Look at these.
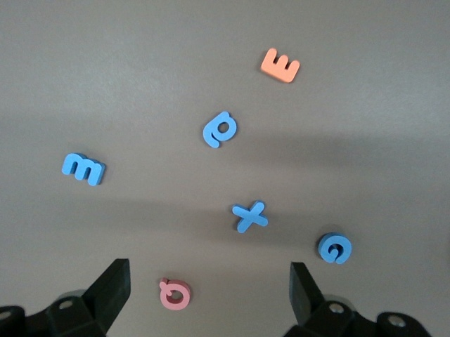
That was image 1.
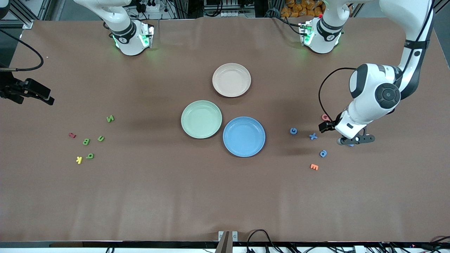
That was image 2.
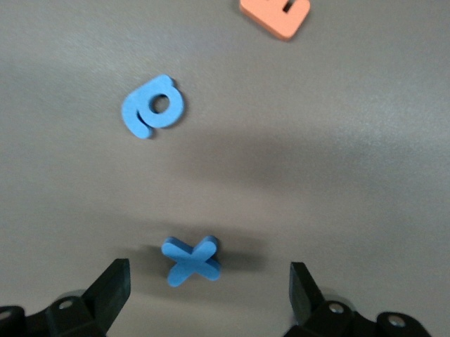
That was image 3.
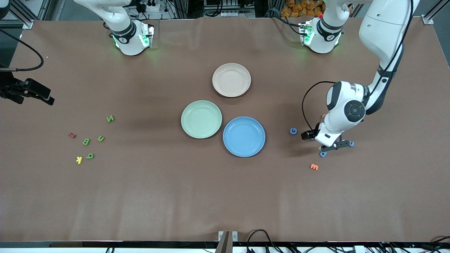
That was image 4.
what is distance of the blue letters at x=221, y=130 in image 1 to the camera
That's 26.5 cm.
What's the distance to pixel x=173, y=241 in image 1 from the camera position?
The depth is 28.8 cm.
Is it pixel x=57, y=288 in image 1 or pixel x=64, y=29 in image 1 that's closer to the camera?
pixel x=64, y=29 in image 1
